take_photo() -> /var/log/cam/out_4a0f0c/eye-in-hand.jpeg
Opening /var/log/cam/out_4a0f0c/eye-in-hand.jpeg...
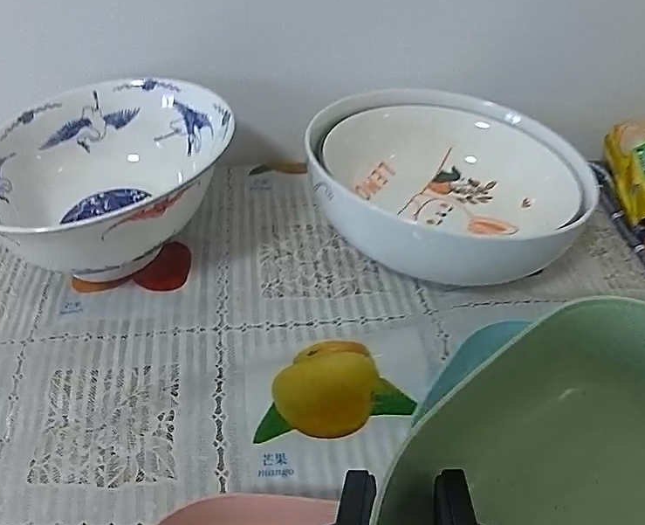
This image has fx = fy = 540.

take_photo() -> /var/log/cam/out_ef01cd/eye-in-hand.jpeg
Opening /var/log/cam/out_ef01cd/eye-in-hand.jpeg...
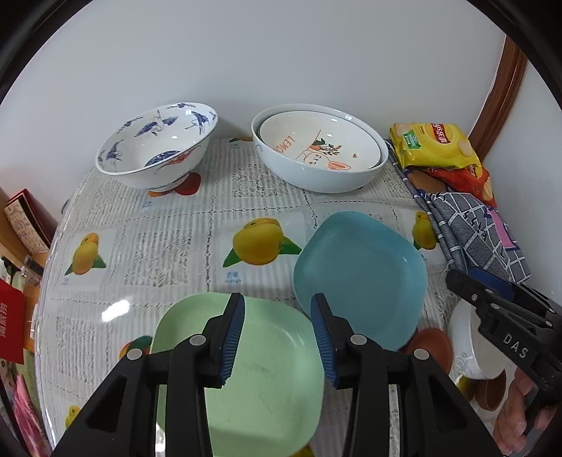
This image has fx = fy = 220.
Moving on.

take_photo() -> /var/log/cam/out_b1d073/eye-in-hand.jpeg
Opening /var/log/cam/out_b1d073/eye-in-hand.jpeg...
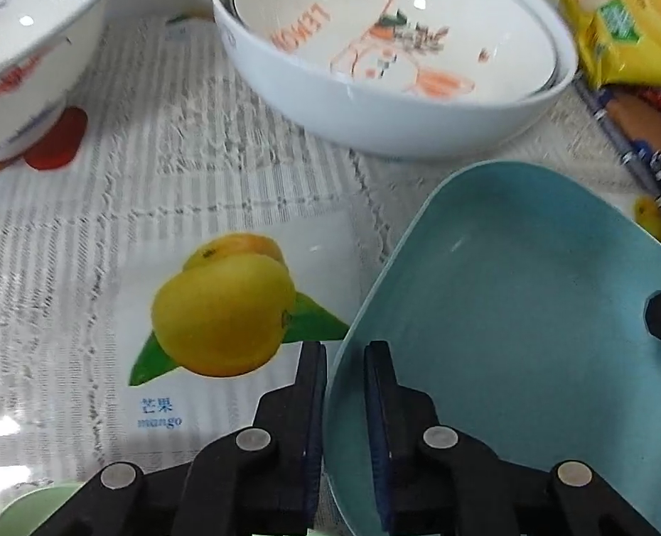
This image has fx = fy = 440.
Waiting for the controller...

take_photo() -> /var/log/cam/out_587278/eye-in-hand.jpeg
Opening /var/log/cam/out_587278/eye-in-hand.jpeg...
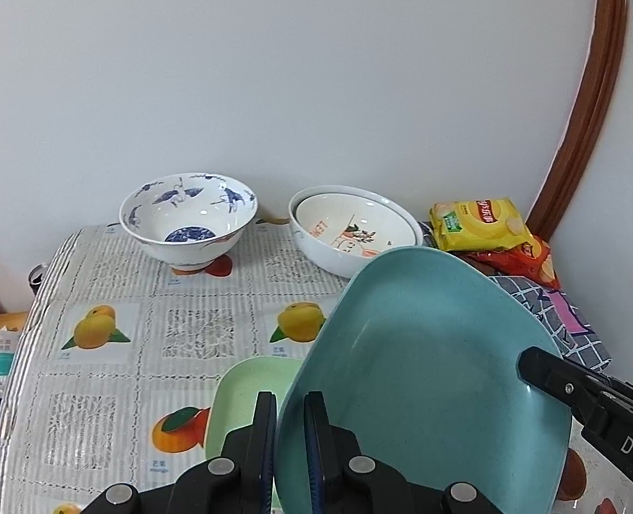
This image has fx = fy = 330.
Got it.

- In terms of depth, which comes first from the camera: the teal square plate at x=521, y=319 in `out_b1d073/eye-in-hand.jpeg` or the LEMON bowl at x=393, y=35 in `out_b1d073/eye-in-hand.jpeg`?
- The teal square plate.
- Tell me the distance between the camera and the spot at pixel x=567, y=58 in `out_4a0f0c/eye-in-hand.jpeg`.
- About 16.5 inches.
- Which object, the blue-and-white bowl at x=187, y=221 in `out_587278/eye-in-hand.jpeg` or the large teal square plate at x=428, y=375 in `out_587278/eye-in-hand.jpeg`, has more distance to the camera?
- The blue-and-white bowl.
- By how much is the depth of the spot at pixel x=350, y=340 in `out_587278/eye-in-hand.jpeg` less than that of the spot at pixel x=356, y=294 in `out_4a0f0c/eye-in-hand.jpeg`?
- 7.3 inches.
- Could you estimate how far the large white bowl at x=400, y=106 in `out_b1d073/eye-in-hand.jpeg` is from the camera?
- About 5.9 inches.
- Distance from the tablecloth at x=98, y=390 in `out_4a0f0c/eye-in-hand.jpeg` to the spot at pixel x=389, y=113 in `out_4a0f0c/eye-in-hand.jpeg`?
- About 11.1 inches.
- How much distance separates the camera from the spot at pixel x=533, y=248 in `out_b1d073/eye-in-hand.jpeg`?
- About 6.2 inches.
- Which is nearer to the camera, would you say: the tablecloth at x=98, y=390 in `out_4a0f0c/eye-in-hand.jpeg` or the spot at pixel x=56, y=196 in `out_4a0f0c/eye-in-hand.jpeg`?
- The tablecloth at x=98, y=390 in `out_4a0f0c/eye-in-hand.jpeg`.
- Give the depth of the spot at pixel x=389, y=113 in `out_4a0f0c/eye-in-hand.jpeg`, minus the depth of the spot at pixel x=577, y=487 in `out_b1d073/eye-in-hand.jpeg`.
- 13.4 inches.
